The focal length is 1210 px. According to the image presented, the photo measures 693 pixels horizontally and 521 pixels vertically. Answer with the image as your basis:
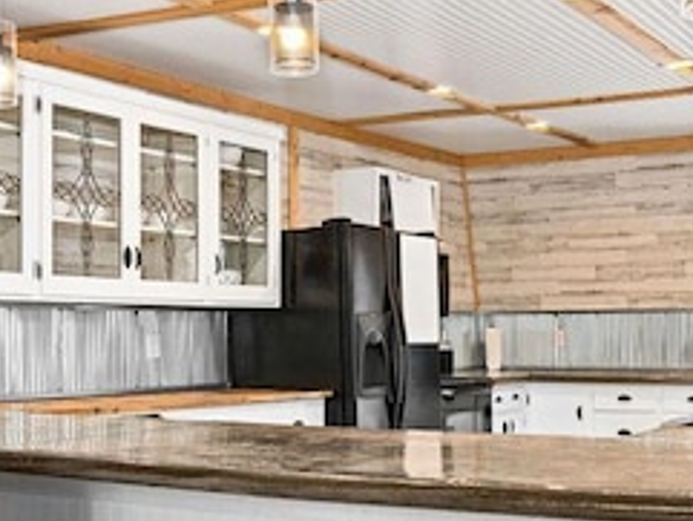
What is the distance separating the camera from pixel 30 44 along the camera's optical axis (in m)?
5.20

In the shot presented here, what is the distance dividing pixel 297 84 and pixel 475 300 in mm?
2743

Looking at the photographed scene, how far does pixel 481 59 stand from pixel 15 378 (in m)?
2.42

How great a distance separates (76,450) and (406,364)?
3679 mm

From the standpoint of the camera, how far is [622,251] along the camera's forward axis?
7.79 m

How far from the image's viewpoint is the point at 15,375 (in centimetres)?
490

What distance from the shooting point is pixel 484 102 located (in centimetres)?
644

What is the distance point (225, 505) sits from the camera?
2.59 metres

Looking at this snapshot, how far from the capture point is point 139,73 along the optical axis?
18.9ft

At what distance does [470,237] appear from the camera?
8.39m

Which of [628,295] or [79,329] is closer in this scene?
[79,329]

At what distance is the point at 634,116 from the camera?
6835 millimetres

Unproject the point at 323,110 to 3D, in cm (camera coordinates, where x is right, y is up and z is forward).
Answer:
(-12, 81, 673)

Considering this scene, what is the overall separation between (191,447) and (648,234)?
220 inches

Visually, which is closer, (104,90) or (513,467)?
(513,467)

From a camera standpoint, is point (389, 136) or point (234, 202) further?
point (389, 136)

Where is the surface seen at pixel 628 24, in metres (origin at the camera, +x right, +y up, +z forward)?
(1.12, 0.93, 4.84)

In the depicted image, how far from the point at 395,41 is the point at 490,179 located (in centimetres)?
332

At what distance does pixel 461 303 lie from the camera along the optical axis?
818 centimetres

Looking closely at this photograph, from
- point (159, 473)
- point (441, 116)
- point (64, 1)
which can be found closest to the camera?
point (159, 473)

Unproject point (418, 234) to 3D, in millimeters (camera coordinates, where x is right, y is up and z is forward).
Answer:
(403, 139, 6761)

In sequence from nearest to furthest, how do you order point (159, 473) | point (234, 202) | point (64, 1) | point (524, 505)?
point (524, 505) < point (159, 473) < point (64, 1) < point (234, 202)

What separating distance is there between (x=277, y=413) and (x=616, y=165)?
3.36m
